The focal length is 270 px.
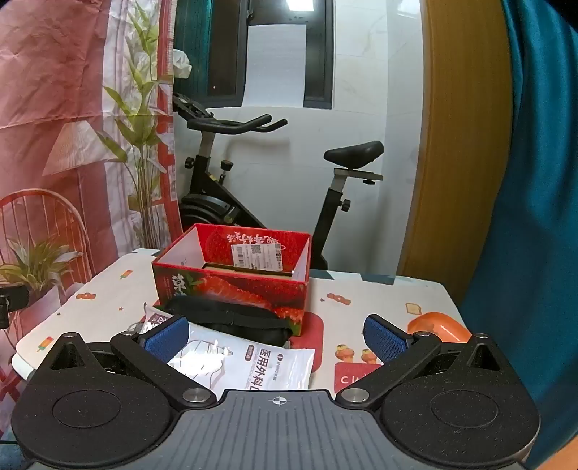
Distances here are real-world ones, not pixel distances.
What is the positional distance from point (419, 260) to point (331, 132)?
783 millimetres

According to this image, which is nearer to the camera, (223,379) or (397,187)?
(223,379)

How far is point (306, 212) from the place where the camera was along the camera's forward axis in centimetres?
140.7

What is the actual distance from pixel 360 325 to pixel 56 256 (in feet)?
2.436

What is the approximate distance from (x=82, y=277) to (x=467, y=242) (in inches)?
46.39

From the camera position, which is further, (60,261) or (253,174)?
(253,174)

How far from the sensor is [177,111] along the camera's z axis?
3.072 feet

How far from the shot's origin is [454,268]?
2.545 ft

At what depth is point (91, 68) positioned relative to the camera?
0.461 meters

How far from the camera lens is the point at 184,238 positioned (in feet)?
2.075

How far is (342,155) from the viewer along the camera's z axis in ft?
3.193

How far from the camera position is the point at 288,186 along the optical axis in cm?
136.8

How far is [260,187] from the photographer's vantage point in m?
1.397

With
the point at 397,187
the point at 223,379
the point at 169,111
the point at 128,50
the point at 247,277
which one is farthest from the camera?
the point at 397,187

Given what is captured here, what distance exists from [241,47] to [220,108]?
0.415 m

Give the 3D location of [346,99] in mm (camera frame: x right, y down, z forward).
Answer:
(346, -749, 1140)

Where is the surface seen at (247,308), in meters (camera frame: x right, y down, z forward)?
(-0.051, 0.101, 0.478)

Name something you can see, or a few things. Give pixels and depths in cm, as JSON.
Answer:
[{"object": "black pouch", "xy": [231, 317], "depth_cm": 44.5}, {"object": "orange dish", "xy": [438, 325], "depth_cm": 48.4}, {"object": "red strawberry box", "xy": [231, 278], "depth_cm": 48.0}, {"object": "white mask packet", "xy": [249, 361], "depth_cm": 38.5}]
